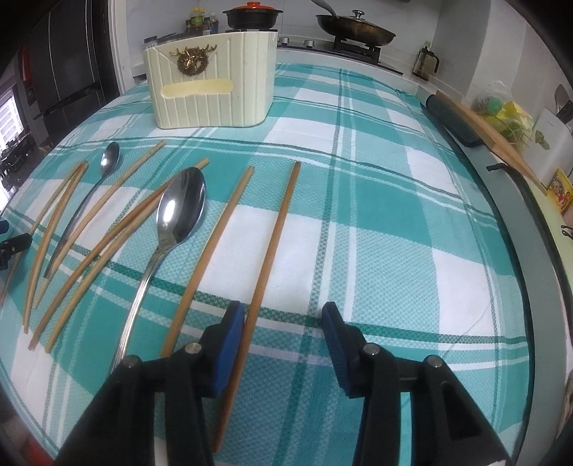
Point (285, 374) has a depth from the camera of 10 centimetres.
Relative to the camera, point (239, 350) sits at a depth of 11 centimetres.
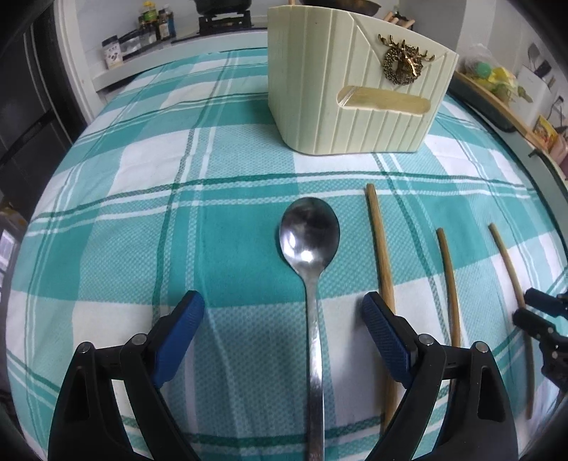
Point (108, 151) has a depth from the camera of 19 centimetres.
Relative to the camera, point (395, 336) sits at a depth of 7 centimetres.
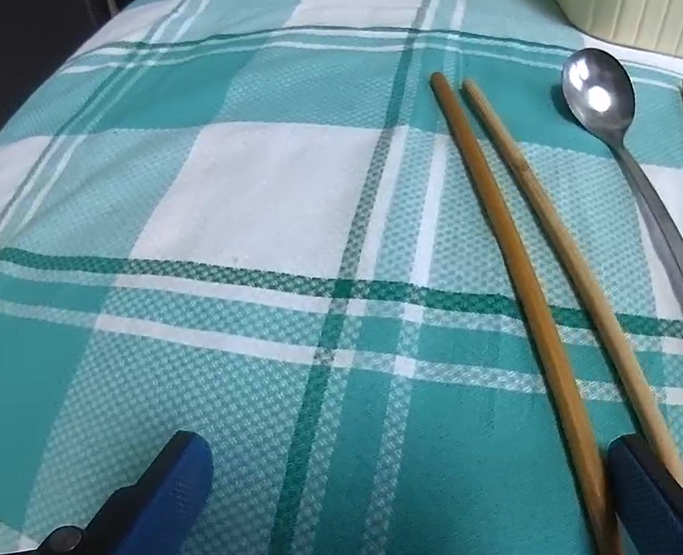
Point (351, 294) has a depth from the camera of 13 centimetres.
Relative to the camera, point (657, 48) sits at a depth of 21 centimetres.
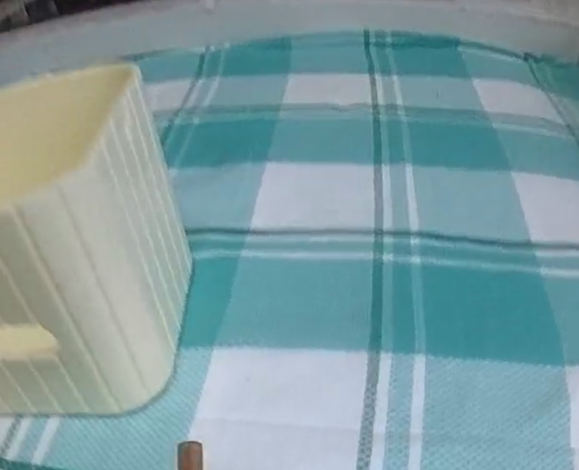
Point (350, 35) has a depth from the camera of 56 centimetres.
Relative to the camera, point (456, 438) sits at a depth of 21 centimetres.
